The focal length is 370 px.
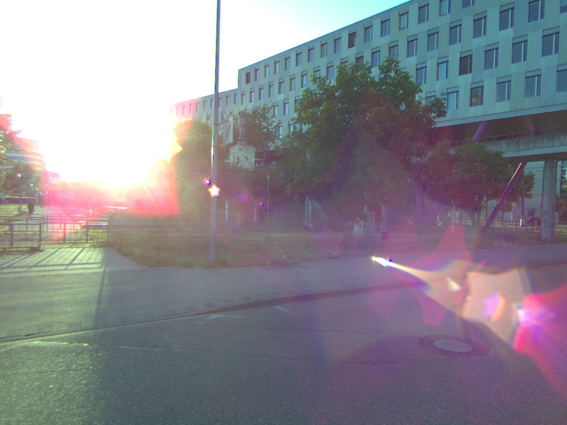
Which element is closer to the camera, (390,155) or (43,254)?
(43,254)

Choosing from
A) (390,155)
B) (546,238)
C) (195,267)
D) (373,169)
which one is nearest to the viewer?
(195,267)

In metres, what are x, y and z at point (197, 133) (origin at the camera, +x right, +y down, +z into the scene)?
(-12.51, -11.11, 54.49)

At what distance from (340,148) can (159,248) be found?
8026 millimetres

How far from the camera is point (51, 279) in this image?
6798mm

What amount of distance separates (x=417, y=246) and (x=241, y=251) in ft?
24.2

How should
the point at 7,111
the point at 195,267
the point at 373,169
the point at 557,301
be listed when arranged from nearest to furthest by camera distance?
the point at 557,301, the point at 195,267, the point at 373,169, the point at 7,111

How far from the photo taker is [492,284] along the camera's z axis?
26.4 feet

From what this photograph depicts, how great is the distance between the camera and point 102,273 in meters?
7.41

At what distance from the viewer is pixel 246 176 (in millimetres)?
33047

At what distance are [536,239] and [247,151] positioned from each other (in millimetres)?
32985

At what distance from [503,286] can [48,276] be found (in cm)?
925

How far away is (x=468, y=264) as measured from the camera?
34.6ft

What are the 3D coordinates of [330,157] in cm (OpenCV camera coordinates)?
(184, -205, 1427)

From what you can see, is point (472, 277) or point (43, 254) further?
point (43, 254)

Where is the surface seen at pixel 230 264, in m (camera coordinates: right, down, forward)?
(-1.31, 1.23, 9.18)

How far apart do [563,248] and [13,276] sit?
68.2 feet

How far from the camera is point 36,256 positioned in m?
9.43

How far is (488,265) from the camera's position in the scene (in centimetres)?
1063

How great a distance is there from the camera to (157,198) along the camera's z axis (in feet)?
114

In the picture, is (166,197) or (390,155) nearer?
(390,155)

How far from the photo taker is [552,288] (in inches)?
305

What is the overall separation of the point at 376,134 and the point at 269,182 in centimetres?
1927
